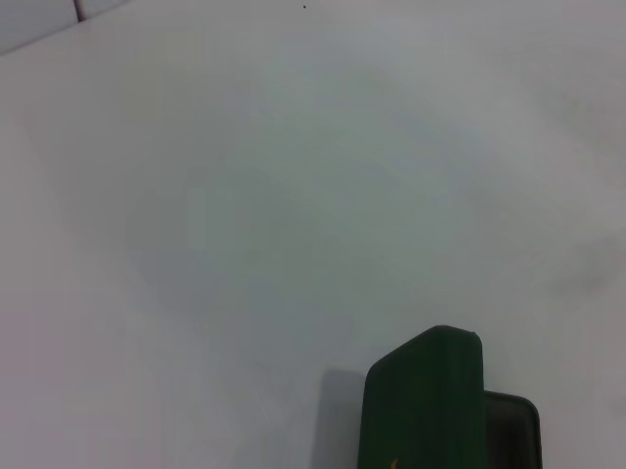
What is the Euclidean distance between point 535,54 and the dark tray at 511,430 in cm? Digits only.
27.7
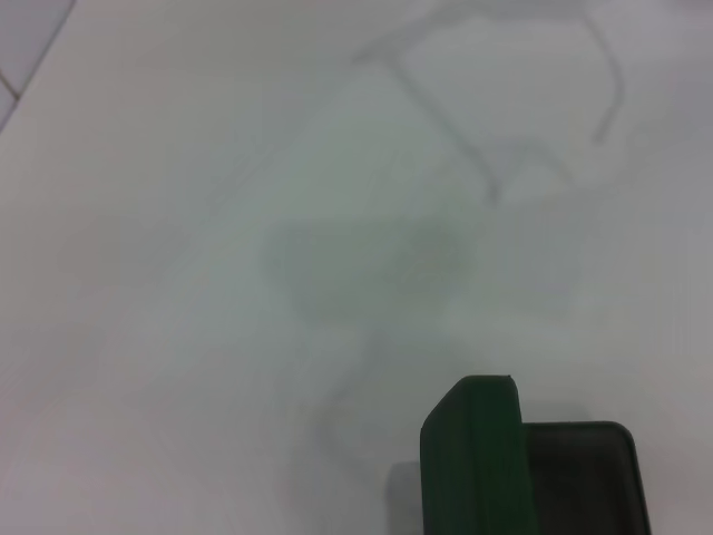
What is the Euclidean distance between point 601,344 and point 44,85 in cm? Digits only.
39.3
